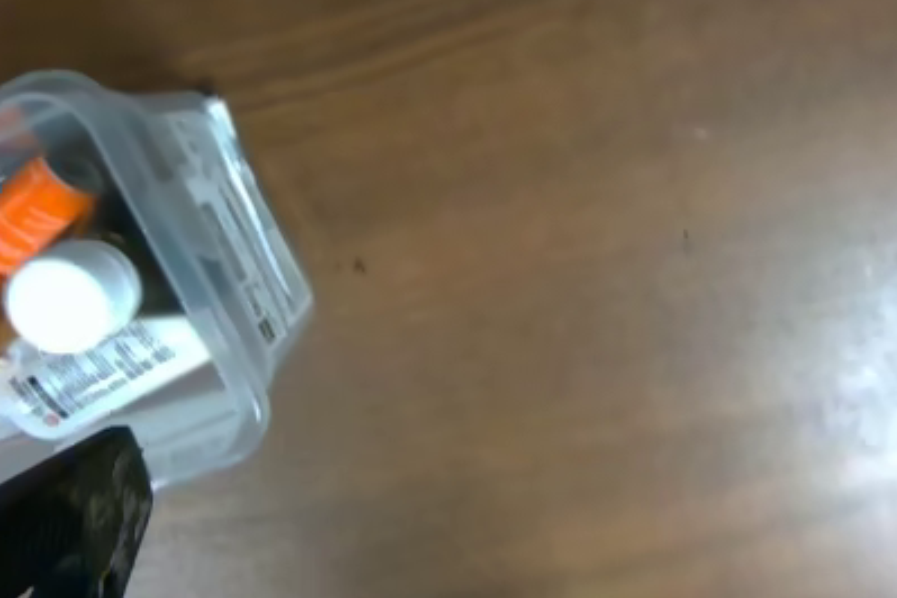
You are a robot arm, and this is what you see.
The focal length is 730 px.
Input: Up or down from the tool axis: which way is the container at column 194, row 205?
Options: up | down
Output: down
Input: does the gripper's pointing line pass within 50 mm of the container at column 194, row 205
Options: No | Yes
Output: No
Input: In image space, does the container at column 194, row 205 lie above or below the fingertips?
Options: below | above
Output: above
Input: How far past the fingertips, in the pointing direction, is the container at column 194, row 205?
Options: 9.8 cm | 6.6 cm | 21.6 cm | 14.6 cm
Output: 14.6 cm
